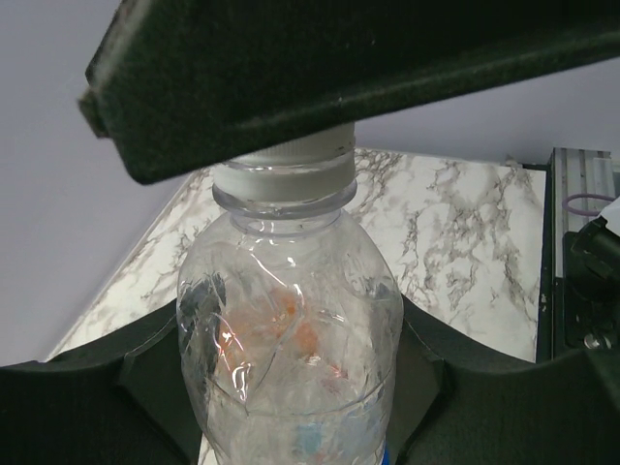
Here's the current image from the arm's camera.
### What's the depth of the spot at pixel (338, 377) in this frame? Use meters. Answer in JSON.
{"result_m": 0.083}

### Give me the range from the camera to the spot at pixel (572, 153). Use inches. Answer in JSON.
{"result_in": 28.2}

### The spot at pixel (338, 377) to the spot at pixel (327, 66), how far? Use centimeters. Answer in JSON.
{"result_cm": 6.3}

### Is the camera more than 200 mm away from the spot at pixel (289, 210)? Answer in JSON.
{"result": false}

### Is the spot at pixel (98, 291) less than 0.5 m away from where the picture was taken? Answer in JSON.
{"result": false}

